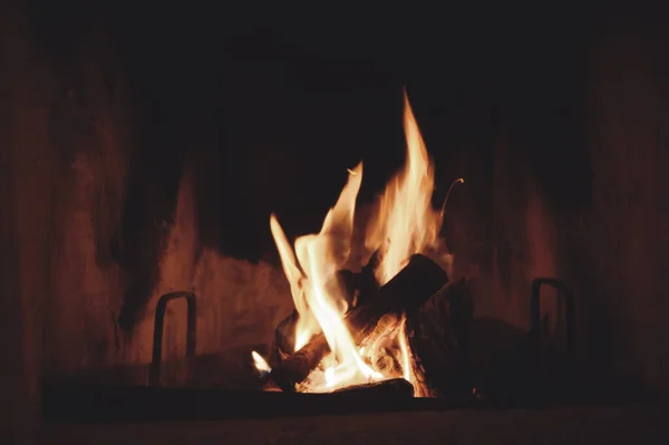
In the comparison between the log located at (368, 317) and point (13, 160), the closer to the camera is point (13, 160).
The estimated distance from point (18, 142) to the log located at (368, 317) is 0.53 m.
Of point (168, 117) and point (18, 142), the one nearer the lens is point (18, 142).
